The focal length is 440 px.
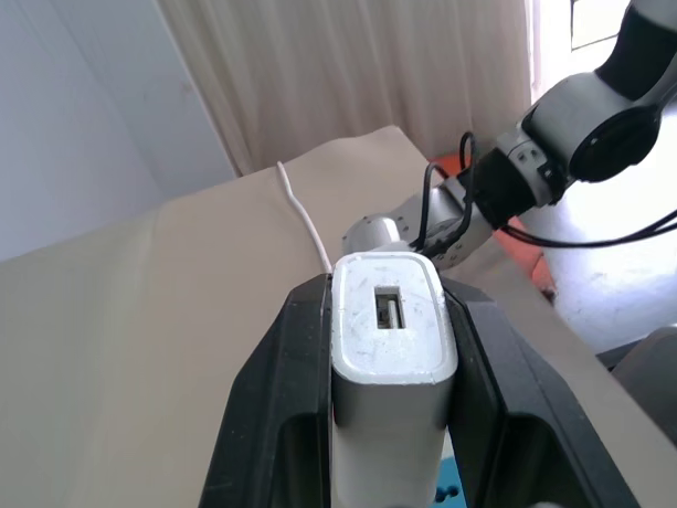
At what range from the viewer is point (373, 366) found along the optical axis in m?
0.071

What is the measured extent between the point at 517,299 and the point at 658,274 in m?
1.101

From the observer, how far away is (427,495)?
0.092 m

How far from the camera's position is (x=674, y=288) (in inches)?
44.31

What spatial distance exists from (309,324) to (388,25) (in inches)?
63.87

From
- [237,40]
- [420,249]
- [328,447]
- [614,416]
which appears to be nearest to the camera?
[328,447]

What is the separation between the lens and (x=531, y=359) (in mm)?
68

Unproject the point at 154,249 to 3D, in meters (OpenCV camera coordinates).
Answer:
(-0.258, -0.007, 0.604)

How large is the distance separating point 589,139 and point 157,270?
0.490 m

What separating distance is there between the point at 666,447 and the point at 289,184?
1.696 ft

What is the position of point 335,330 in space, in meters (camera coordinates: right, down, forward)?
(-0.001, 0.014, 0.077)

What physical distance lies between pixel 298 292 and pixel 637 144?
1.034 feet

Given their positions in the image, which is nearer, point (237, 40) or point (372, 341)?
point (372, 341)

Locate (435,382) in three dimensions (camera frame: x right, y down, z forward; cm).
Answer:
(1.6, 2.1, 6.9)

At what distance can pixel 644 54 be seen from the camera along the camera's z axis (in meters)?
0.273

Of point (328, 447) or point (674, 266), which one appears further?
point (674, 266)

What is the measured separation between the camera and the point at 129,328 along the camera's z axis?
0.471m

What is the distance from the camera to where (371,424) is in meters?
0.075

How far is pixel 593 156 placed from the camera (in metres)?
0.301

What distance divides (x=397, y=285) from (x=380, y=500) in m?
0.048

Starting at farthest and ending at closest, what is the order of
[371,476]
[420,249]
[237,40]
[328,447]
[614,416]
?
[237,40], [420,249], [614,416], [371,476], [328,447]

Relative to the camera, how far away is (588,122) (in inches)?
11.45

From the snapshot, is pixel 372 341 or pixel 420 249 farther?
pixel 420 249
